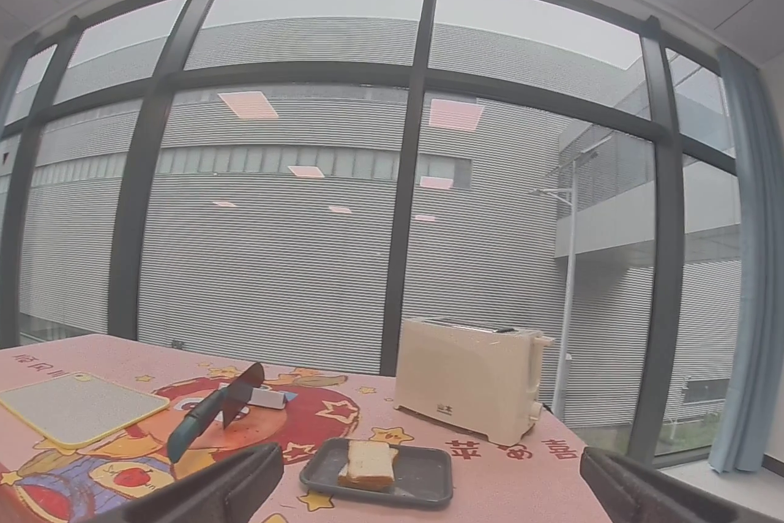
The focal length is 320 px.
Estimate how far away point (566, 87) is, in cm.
149.5
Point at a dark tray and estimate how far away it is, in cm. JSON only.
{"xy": [420, 469], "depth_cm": 35.2}
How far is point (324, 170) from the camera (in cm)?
146.0
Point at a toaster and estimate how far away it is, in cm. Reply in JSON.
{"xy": [473, 378], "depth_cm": 46.5}
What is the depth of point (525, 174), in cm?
150.3
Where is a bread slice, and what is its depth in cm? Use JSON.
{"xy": [371, 459], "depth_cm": 32.7}
